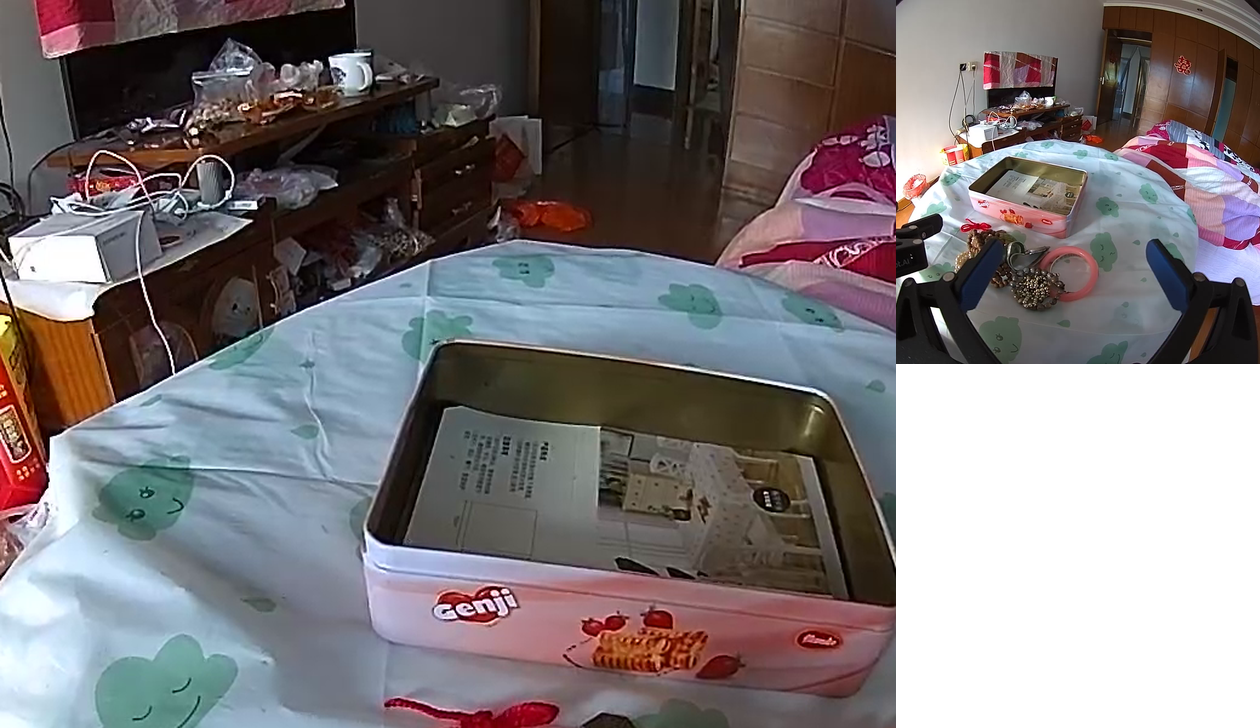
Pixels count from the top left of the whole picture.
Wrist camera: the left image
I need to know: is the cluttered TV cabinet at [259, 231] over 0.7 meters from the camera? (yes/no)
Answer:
yes
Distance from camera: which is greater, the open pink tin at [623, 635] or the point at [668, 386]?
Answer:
point at [668, 386]
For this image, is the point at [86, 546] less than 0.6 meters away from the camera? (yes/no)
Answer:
yes
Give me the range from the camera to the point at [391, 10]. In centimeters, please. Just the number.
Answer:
222.5
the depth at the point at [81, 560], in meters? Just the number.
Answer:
0.275
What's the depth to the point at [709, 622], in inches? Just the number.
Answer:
9.1
